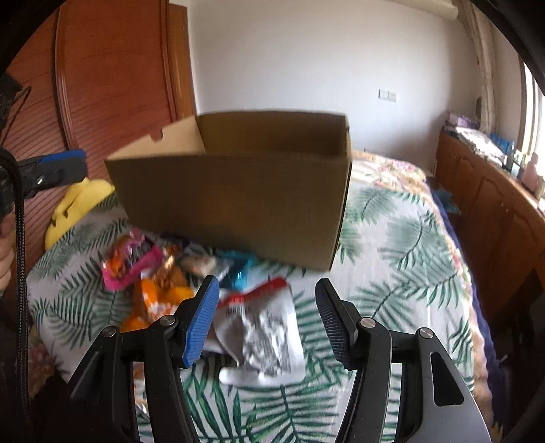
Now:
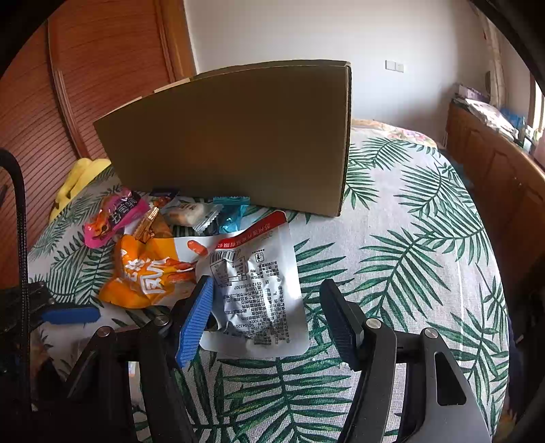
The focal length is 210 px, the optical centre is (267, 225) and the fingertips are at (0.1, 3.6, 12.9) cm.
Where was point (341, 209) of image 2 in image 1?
[332, 265]
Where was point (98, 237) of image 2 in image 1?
[116, 278]
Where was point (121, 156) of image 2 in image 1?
[132, 199]
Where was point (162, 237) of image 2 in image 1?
[181, 286]
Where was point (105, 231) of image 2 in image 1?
[122, 274]
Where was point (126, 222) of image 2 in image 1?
[142, 266]
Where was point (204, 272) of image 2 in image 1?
[224, 322]
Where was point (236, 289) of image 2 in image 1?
[252, 337]
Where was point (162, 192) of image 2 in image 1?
[173, 237]
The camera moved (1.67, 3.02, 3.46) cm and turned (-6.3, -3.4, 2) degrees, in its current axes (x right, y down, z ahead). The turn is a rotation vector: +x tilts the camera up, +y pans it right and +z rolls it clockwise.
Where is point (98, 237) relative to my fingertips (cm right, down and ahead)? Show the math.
Same point in image 1: (116, 278)
Lens distortion: too large to triangulate
Estimated depth ~ 15.7 cm
Right of the camera ~ -16.5 cm
Down from the camera ~ 1.1 cm
Offset = (right, down, depth) - fingertips = (-16.5, 1.1, 15.7) - (0.1, 3.6, 12.9) = (-16.6, -2.5, 2.8) cm
Between the fingers? no
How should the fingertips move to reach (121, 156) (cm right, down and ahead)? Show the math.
Same point in image 1: (132, 199)
Lens distortion: too large to triangulate
Estimated depth ~ 21.1 cm
Right of the camera ~ -18.6 cm
Down from the camera ~ -8.8 cm
Offset = (right, down, depth) - fingertips = (-18.6, -8.8, 21.1) - (0.1, 3.6, 12.9) = (-18.7, -12.4, 8.2) cm
Between the fingers? no
